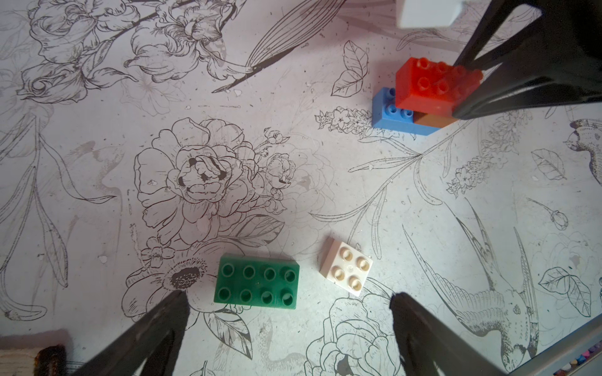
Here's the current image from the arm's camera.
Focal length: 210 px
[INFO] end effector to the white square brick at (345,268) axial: 6 centimeters.
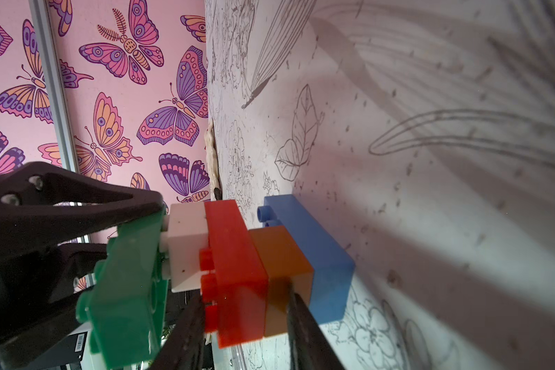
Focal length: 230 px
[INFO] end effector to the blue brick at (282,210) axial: 5 centimeters.
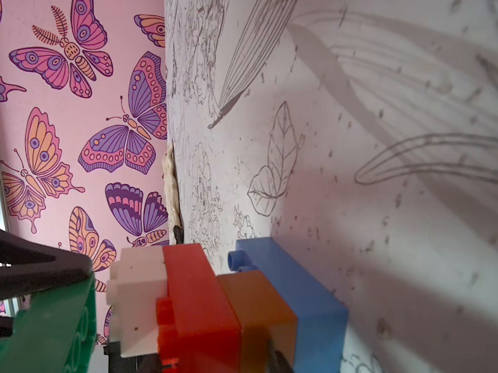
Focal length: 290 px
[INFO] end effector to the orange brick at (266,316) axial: 1 centimeter.
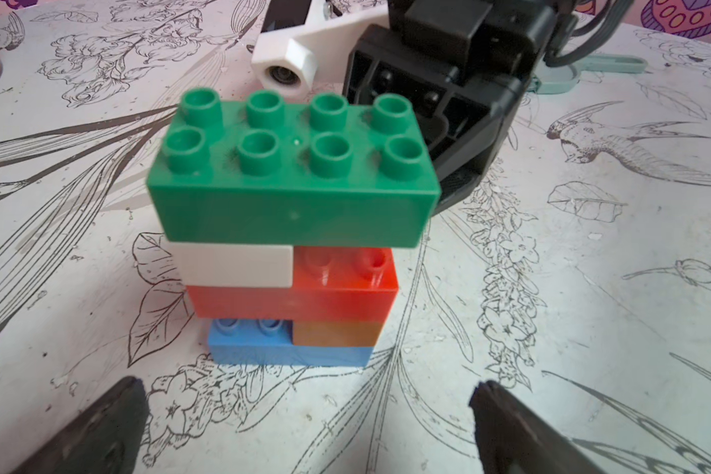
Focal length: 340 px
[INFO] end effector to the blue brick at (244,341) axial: 3 centimeters.
